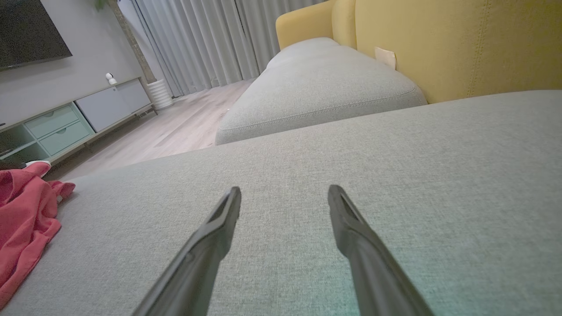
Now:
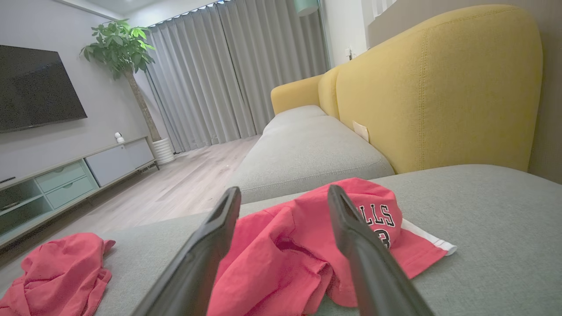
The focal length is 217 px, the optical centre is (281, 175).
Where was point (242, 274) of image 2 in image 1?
hidden
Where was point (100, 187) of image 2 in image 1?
[96, 132]
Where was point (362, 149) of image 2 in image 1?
[390, 76]
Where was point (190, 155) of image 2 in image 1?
[189, 99]
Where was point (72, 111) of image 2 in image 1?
[55, 49]
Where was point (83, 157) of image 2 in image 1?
[73, 100]
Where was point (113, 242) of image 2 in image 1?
[72, 185]
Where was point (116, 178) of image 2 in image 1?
[112, 123]
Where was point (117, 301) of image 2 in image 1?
[55, 262]
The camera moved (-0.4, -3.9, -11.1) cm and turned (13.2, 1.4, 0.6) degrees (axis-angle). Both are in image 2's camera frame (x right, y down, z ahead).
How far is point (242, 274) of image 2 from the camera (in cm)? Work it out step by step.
In image 1: hidden, so can't triangulate
Depth ≈ 18.8 cm
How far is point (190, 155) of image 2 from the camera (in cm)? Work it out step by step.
In image 1: (189, 99)
Lens distortion: small
With the camera's turn undone = (189, 99) rotated by (-13.2, -1.4, -0.6) degrees = (187, 152)
Disparity in x = 187 − 190 = -3 px, too small to triangulate
Depth ≈ 344.3 cm
